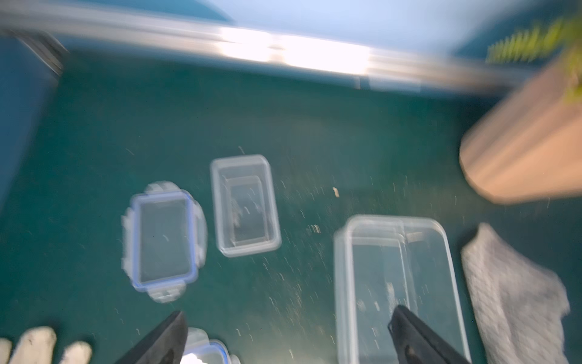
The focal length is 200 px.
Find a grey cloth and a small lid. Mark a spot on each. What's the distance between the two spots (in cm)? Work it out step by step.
Grey cloth: pixel (518, 292), depth ≈ 35.8 cm
Small lid: pixel (164, 223), depth ≈ 32.1 cm
Difference in the image plane ≈ 61.3 cm
Depth difference = 35.8 − 32.1 = 3.7 cm
Distance = √(difference in the image plane² + depth difference²) = √(61.3² + 3.7²) = 61.4 cm
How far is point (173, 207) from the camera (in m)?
0.329
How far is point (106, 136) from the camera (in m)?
0.348
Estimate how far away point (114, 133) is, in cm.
35.1
